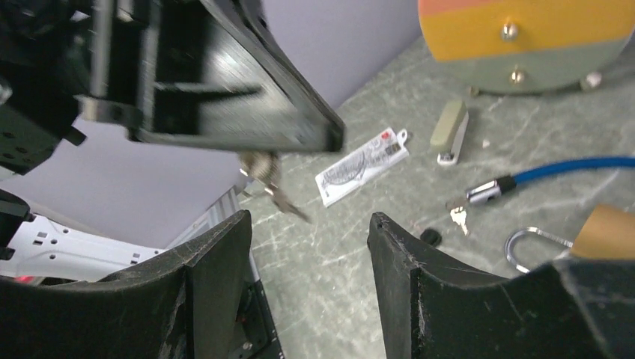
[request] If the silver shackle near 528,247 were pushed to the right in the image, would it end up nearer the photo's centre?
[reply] no
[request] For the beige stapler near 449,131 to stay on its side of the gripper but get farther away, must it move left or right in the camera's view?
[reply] right
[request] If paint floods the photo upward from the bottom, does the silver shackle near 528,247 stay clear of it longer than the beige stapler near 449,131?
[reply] no
